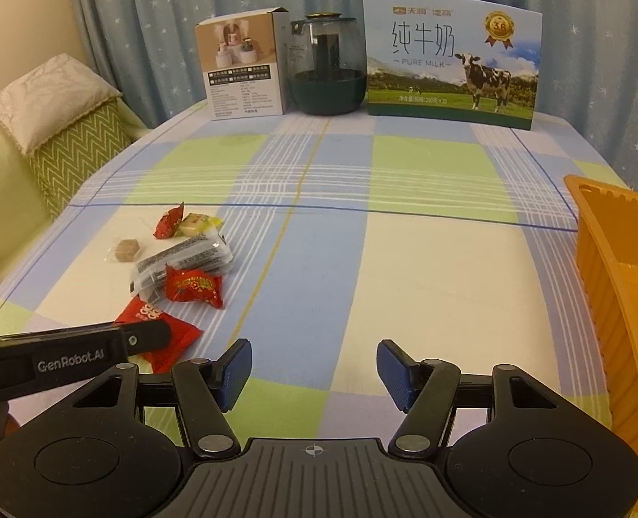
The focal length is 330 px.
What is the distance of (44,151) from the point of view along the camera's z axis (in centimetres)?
79.5

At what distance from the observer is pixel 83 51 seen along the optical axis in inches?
40.62

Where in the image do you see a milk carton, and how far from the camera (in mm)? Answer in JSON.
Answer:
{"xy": [450, 58], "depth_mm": 406}

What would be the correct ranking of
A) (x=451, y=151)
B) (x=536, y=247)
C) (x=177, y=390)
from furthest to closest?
(x=451, y=151) > (x=536, y=247) > (x=177, y=390)

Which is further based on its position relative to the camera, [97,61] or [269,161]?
[97,61]

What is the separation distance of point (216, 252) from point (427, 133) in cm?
33.4

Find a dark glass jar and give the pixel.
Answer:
[328,72]

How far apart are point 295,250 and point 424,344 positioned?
12.8 cm

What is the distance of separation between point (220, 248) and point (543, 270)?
26.3cm

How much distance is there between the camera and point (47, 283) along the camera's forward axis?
271 millimetres

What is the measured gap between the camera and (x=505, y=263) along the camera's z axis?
0.798 feet

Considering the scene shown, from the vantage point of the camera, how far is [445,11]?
1.179 ft

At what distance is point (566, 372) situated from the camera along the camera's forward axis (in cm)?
16.7

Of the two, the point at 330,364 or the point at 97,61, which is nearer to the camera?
the point at 330,364

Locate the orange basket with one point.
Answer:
(607, 270)

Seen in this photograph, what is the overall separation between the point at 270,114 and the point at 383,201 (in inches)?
12.38

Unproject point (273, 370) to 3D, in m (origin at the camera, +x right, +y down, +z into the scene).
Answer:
(-0.028, 0.068, 0.196)

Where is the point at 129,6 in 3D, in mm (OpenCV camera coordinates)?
(-721, -980, 867)

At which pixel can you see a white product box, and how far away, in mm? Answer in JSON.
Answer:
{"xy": [243, 72], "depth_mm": 480}

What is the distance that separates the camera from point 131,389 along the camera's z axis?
0.232ft

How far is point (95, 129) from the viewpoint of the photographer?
0.924m
